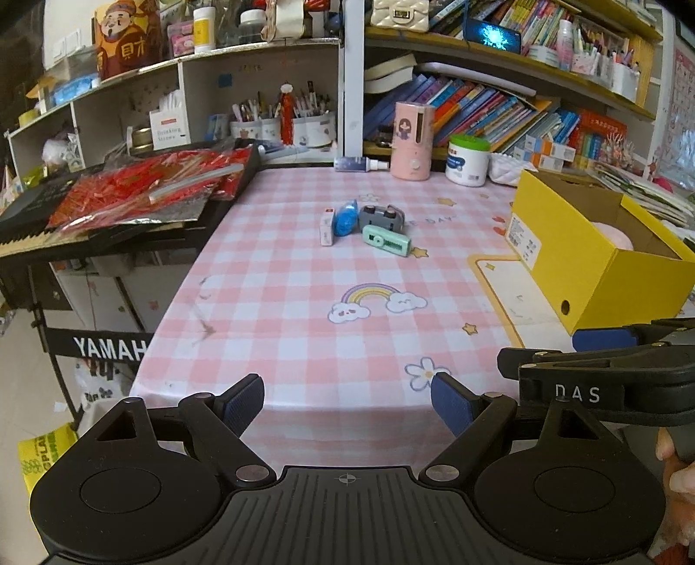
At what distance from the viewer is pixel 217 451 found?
0.066 m

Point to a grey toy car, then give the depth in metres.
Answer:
(382, 217), 0.434 metres

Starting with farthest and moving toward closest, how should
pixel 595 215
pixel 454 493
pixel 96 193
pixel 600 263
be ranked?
pixel 96 193
pixel 595 215
pixel 600 263
pixel 454 493

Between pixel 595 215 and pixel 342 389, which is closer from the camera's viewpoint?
pixel 342 389

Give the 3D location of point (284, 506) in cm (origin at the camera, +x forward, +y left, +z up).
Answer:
(5.0, 1.2, -3.8)

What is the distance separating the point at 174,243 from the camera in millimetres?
485

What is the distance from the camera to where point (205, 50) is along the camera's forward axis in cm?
56.3

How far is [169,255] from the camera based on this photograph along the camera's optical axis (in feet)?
3.080

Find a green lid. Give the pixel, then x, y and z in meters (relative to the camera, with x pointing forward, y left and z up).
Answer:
(469,142), at (0.598, -0.254, 0.334)

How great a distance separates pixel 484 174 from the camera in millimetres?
641

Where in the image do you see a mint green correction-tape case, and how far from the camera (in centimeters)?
(386, 241), 42.4 centimeters

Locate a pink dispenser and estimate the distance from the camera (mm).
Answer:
(412,141), 600 mm

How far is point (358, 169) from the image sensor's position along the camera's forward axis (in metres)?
0.681

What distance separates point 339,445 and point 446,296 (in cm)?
20.1

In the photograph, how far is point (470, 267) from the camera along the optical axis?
411 mm

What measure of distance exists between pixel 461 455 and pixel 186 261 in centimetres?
105.9

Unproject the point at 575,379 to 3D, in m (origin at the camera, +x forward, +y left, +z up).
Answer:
(0.114, -0.098, -0.034)

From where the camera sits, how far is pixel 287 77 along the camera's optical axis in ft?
2.627

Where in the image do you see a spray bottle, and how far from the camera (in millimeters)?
(360, 164), 673 millimeters

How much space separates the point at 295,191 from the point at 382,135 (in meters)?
0.293

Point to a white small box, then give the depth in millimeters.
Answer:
(326, 228), 423 millimeters

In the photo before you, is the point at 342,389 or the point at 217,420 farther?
the point at 342,389

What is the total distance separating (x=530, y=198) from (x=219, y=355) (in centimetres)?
43.7
